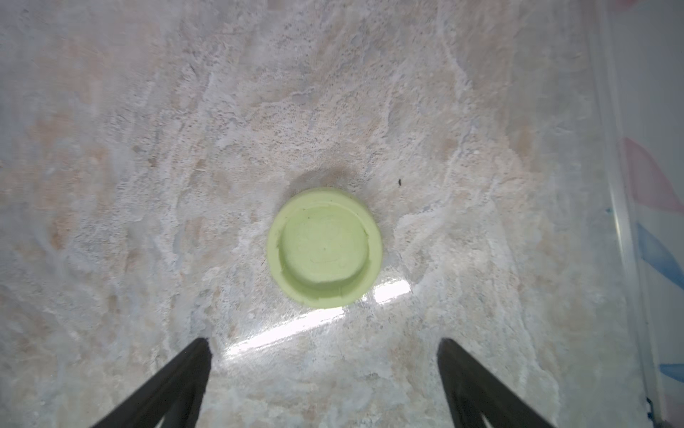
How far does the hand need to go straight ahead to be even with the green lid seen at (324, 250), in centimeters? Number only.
8.3
